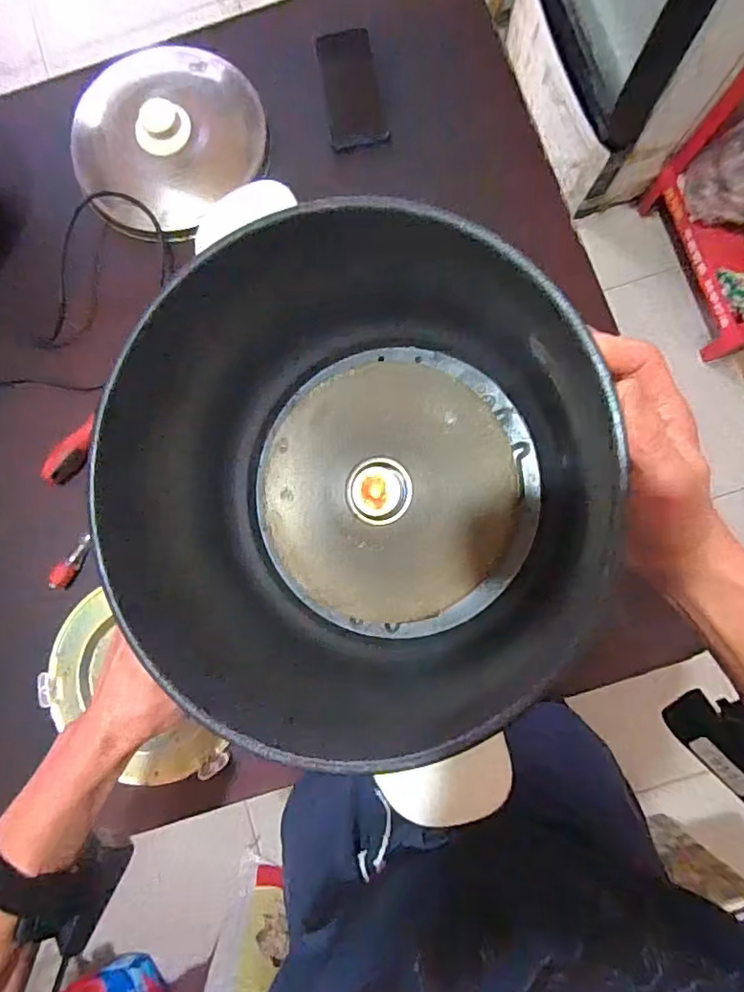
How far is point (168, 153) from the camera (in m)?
0.697
